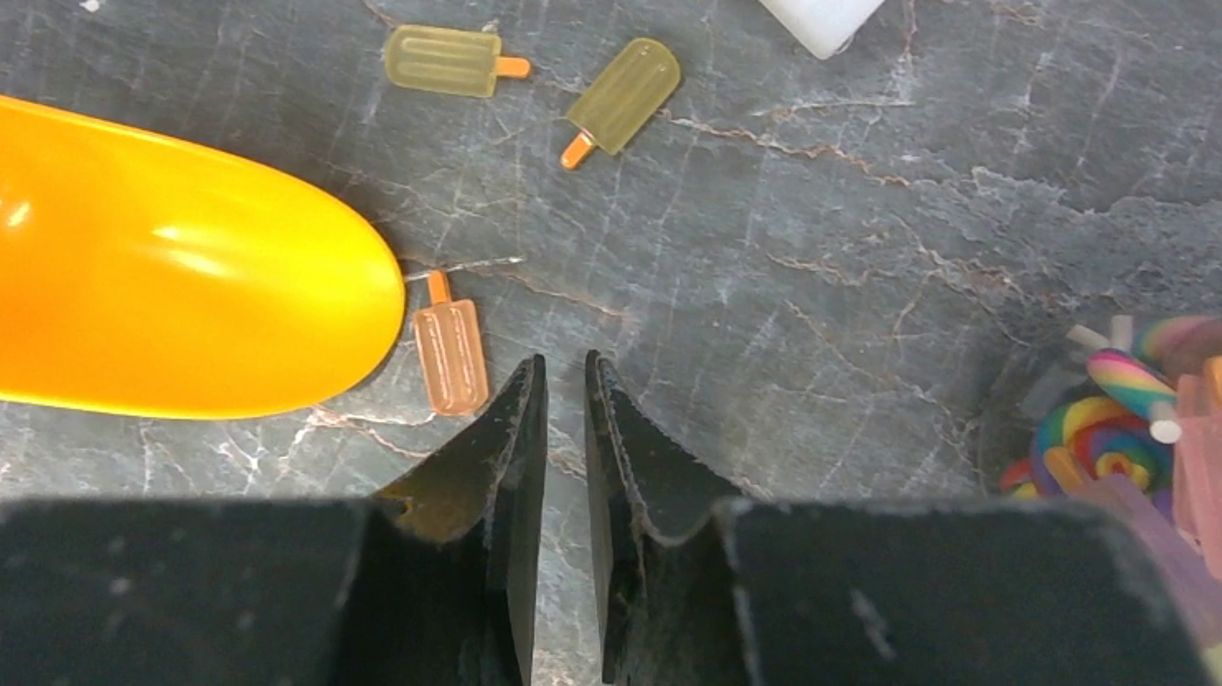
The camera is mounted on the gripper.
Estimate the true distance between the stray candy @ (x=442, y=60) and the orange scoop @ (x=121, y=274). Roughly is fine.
0.09 metres

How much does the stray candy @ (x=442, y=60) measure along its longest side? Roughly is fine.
0.04 metres

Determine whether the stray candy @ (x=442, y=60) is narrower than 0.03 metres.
yes

